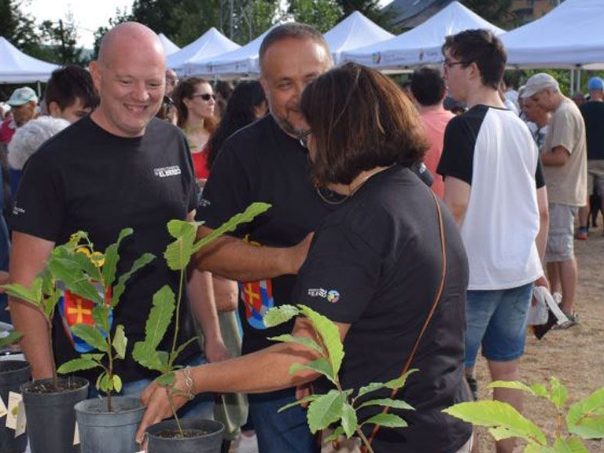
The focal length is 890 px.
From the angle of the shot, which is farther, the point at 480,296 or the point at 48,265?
the point at 480,296

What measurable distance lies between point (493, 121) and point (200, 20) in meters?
37.7

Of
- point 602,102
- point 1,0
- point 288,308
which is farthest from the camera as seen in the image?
point 1,0

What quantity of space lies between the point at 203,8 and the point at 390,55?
30496 mm

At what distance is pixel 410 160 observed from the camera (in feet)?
6.03

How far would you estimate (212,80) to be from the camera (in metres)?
19.9

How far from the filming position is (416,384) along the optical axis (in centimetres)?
181

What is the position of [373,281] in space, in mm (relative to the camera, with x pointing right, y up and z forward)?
(137, -104, 1685)

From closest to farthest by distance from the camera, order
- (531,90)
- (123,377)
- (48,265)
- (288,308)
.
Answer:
(288,308) < (48,265) < (123,377) < (531,90)

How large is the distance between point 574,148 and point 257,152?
5227 millimetres

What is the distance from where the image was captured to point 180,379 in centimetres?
171

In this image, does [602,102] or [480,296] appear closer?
[480,296]

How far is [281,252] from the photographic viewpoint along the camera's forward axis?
2.23 meters

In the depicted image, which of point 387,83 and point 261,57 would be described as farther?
point 261,57

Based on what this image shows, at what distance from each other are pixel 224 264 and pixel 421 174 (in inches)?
26.2

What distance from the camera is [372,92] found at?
71.1 inches

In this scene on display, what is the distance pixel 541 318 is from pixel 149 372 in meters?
2.24

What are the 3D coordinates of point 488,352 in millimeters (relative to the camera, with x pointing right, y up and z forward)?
(797, -538, 3775)

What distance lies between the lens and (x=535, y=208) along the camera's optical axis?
12.6 feet

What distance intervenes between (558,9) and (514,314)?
7041 mm

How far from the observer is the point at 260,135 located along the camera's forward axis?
7.88 feet

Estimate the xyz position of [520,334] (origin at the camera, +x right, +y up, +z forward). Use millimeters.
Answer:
(930, -461, 3769)

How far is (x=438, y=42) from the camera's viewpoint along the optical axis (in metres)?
12.0
